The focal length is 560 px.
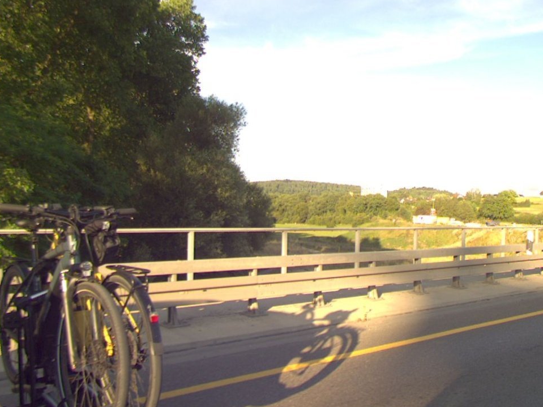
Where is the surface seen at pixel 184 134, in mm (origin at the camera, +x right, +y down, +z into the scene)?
(-6358, -4816, 41114)

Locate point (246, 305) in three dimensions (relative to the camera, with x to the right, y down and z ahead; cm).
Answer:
(-40, 152, 868)

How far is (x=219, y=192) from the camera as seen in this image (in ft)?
124

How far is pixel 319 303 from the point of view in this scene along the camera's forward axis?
896 centimetres

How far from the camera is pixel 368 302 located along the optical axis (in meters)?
9.27

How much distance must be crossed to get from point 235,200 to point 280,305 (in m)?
31.9

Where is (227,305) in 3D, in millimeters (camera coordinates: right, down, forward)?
(-674, 1503, 8559)

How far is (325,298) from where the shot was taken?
9.09 meters

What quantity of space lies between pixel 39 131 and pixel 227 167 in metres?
14.7

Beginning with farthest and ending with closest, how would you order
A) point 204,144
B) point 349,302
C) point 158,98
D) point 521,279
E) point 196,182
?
point 158,98 → point 204,144 → point 196,182 → point 521,279 → point 349,302

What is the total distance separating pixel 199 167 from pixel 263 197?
15.6m

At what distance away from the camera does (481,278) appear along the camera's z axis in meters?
12.8

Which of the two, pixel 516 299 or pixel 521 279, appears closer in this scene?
pixel 516 299

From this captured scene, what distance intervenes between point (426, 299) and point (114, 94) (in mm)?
41486

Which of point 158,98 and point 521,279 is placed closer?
point 521,279

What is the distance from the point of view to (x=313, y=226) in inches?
423

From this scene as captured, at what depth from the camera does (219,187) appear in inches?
1484

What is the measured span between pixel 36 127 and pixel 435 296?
20585 millimetres

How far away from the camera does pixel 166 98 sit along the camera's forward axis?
55.9 m

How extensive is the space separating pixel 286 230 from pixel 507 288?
4.81 m

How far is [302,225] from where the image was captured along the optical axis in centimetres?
1056

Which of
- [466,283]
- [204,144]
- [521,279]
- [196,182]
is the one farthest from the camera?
[204,144]

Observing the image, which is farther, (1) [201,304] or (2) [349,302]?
(2) [349,302]
